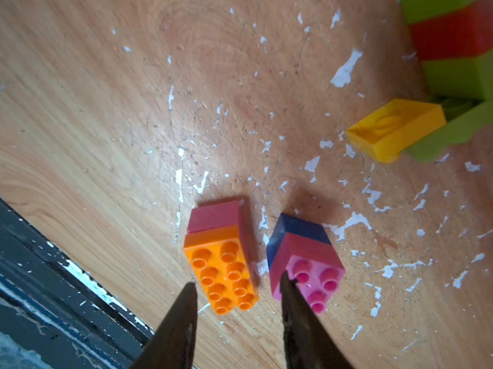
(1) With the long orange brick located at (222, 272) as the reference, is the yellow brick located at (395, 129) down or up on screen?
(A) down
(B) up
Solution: (B)
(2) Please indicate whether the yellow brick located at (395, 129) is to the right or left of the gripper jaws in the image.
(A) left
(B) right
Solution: (B)
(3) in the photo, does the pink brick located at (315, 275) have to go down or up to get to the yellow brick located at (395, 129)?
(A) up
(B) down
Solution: (A)
